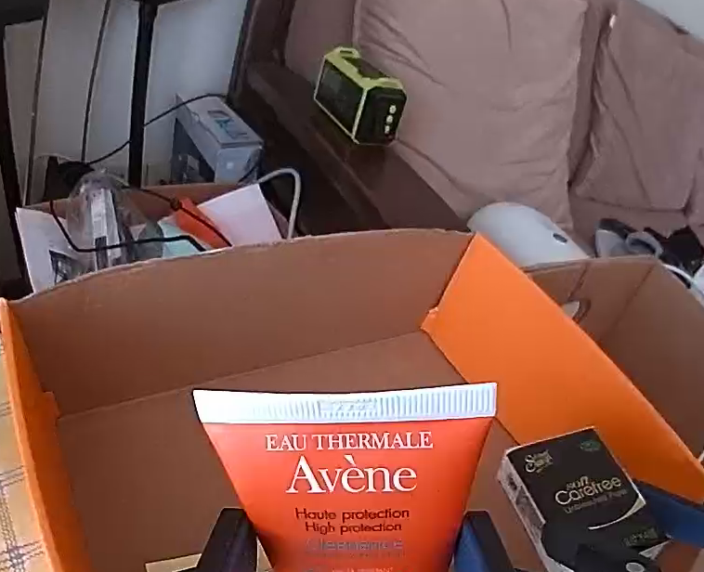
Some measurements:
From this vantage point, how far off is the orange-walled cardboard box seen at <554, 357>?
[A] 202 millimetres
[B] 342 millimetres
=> [B] 342 millimetres
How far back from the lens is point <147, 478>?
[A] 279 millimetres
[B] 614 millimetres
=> [A] 279 millimetres
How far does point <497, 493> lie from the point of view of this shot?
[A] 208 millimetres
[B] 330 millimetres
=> [B] 330 millimetres
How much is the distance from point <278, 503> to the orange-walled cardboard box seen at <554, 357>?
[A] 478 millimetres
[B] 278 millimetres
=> [B] 278 millimetres
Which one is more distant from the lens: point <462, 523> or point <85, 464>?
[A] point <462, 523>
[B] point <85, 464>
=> [B] point <85, 464>
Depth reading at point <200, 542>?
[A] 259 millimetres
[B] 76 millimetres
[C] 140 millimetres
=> [A] 259 millimetres
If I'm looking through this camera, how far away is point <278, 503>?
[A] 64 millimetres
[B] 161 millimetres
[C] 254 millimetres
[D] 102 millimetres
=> [D] 102 millimetres
